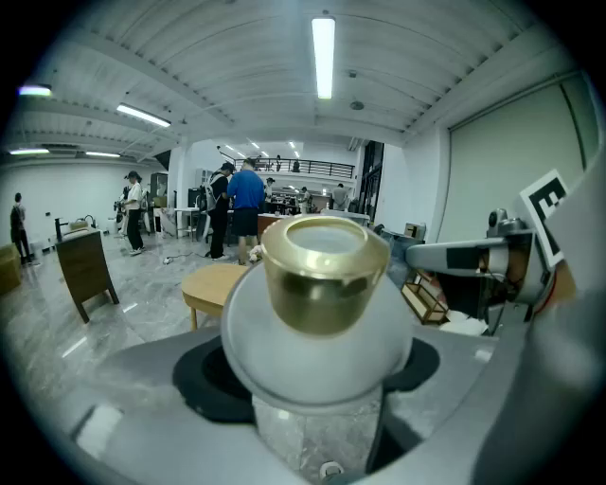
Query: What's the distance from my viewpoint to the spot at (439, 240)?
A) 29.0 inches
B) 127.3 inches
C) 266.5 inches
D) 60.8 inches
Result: D) 60.8 inches
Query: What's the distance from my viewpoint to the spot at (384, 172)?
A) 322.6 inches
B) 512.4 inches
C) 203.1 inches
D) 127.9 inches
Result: D) 127.9 inches
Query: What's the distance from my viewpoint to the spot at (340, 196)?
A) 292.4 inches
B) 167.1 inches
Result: B) 167.1 inches
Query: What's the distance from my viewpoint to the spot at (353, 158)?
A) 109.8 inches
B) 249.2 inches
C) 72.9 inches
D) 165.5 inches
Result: B) 249.2 inches
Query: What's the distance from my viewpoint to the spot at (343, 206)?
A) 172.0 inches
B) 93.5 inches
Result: A) 172.0 inches
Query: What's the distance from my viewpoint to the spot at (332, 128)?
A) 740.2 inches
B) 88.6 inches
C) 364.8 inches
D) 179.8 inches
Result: B) 88.6 inches
